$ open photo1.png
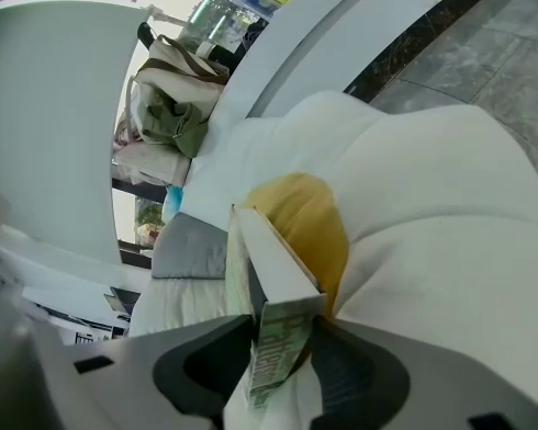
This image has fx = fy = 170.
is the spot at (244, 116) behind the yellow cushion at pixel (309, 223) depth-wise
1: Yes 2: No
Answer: 1
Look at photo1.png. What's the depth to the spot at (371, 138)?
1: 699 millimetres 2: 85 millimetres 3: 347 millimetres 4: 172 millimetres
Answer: 4
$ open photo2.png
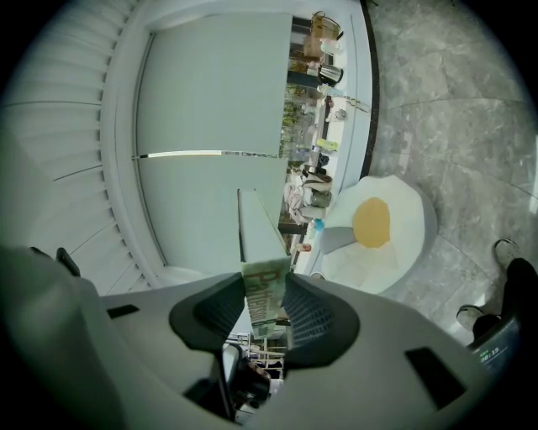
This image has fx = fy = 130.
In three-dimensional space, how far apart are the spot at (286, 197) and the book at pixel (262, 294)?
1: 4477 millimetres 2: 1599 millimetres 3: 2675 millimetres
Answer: 2
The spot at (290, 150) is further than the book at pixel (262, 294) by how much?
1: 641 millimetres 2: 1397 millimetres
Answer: 2
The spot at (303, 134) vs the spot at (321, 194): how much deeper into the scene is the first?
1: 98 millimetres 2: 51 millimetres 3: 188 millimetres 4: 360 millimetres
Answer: 4
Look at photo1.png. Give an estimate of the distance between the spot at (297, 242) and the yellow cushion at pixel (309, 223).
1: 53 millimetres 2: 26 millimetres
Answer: 2
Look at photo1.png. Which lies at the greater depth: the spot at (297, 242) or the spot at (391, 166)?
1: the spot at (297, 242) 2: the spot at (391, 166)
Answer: 1
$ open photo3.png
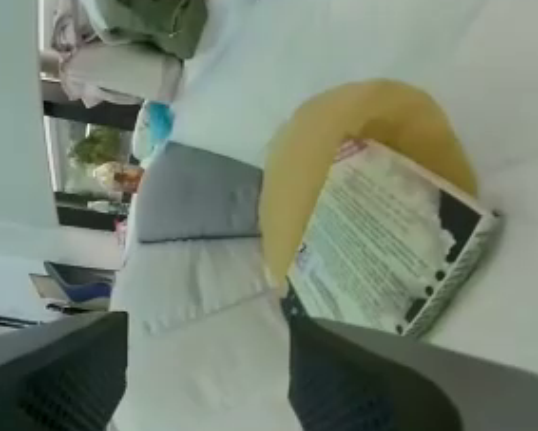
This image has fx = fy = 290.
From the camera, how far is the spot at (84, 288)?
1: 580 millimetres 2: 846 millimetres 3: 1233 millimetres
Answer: 3
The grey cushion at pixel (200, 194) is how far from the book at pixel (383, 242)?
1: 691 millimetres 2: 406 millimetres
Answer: 2
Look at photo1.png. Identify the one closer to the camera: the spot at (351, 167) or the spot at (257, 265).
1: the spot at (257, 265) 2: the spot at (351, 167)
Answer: 1
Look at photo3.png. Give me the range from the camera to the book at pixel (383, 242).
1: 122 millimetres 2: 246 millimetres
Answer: 2
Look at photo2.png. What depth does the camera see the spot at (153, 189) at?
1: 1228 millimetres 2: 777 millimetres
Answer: 1
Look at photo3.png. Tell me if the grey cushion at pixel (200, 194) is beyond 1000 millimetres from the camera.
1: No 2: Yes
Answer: 1
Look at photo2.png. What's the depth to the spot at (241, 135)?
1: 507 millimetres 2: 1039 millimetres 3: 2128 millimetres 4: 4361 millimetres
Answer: 2
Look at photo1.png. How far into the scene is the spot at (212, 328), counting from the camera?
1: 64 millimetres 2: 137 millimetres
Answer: 1
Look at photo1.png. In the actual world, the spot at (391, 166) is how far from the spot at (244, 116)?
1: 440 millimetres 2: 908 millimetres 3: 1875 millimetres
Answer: 1
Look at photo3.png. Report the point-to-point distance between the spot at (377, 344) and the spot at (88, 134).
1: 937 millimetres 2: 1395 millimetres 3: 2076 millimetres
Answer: 3
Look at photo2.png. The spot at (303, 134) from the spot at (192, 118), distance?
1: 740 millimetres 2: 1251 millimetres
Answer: 2
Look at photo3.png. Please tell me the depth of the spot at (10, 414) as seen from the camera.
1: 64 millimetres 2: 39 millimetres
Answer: 2
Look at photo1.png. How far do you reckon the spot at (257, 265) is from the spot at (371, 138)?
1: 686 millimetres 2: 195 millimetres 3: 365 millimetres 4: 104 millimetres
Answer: 2
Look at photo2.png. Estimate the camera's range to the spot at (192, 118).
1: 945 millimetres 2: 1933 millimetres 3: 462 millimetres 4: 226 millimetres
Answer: 1
